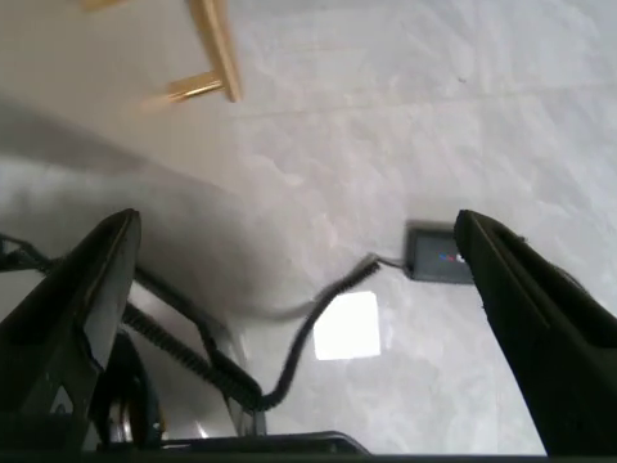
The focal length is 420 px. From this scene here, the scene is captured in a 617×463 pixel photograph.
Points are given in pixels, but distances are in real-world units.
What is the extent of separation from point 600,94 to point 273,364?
0.82 meters

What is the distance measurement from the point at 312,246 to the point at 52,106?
559mm

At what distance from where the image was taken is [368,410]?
2.895ft

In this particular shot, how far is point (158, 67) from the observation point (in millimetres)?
749

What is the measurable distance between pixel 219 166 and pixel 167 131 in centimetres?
11.6

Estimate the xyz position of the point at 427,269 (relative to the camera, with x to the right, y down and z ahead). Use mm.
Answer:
(224, 72, 823)

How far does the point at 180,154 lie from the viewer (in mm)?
773

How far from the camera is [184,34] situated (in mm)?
738

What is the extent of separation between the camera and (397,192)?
834mm

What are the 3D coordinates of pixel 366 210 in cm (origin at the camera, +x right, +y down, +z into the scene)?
(11.2, -4.2, 83.1)

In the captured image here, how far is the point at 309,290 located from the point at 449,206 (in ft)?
1.05

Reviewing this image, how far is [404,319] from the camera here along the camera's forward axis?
86.3cm

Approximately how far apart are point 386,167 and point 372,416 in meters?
0.51

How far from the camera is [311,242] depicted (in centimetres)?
82.6

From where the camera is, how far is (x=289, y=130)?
2.614 feet

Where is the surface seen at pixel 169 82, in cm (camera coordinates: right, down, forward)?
(-25.9, -27.6, 75.6)

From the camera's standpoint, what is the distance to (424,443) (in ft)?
2.97

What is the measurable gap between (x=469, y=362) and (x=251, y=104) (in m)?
0.68
